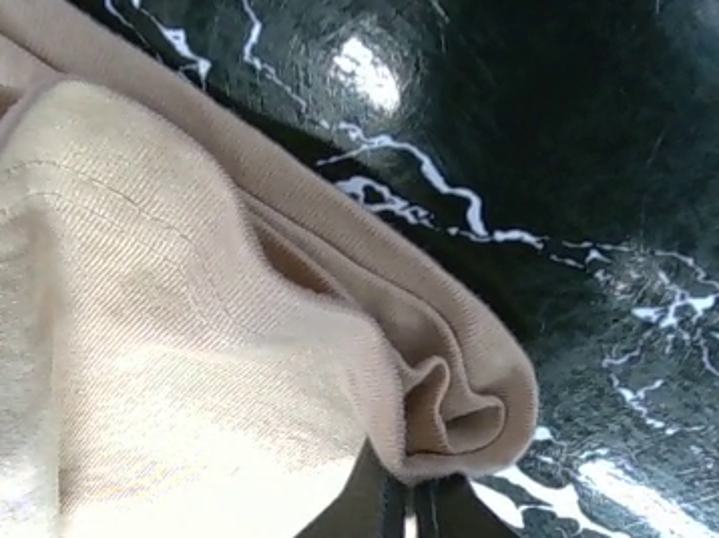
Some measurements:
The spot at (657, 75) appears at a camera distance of 9.7 cm.
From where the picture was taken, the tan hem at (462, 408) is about 12.9 cm away.
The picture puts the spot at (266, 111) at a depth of 11.3 cm.
